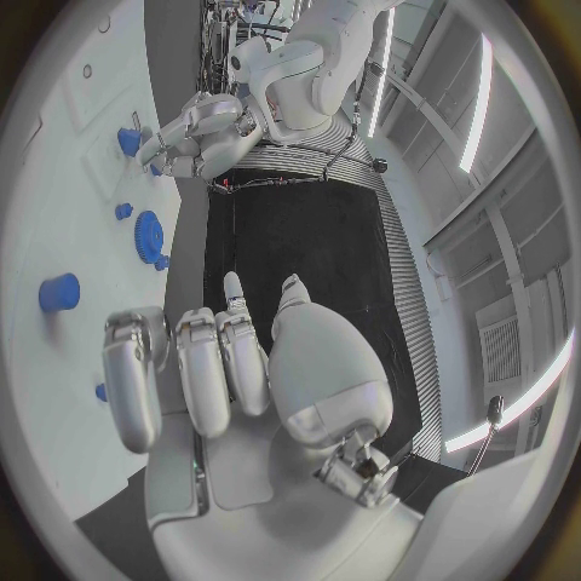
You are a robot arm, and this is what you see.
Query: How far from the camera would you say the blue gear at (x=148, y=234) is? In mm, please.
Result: 171
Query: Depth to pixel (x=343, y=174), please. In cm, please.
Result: 134.3
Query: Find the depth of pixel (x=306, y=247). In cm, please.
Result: 102.1
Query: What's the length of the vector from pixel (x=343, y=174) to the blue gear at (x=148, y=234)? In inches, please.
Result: 63.3
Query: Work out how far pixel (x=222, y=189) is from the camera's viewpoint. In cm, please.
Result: 57.4
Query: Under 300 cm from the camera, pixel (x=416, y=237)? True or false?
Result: true
